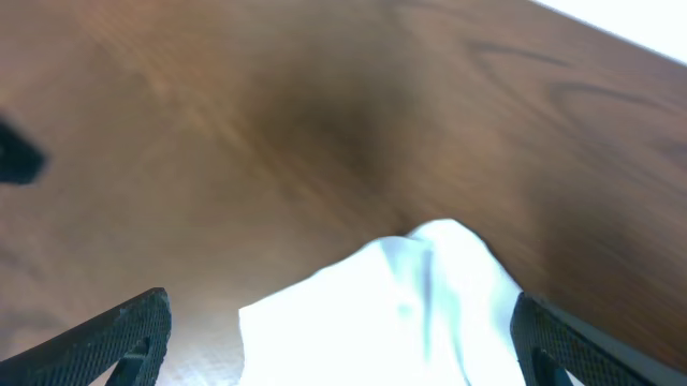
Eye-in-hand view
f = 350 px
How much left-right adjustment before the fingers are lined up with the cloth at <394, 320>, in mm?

right: 39 mm

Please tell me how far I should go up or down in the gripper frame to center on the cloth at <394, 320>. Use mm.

down: 118 mm

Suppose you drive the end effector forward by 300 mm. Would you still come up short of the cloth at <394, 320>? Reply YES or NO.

NO

